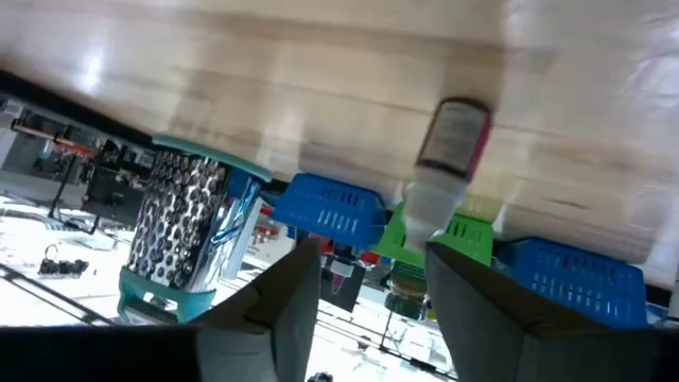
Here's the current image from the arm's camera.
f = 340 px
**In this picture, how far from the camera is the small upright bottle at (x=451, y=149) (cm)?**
The small upright bottle at (x=451, y=149) appears at a camera distance of 10.7 cm.

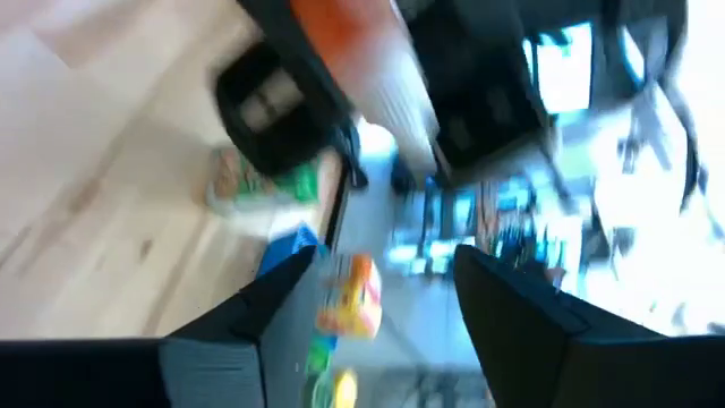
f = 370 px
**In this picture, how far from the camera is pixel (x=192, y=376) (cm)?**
Pixel (x=192, y=376) appears at a camera distance of 4.1 cm.

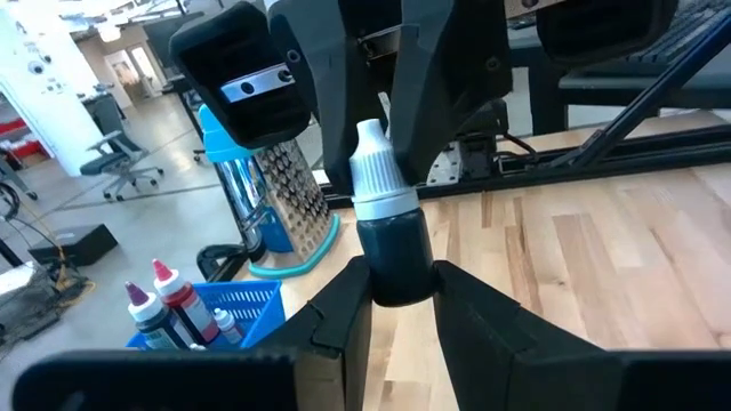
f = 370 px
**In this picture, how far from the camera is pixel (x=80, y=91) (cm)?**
Pixel (x=80, y=91) appears at a camera distance of 480.3 cm.

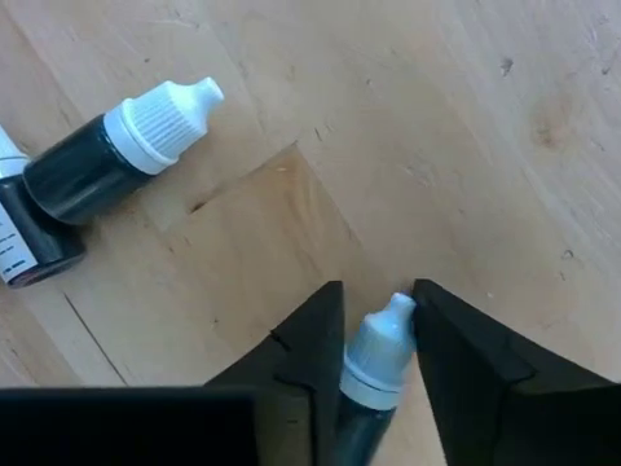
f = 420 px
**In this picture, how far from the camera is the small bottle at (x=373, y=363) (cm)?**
The small bottle at (x=373, y=363) appears at a camera distance of 9.6 cm.

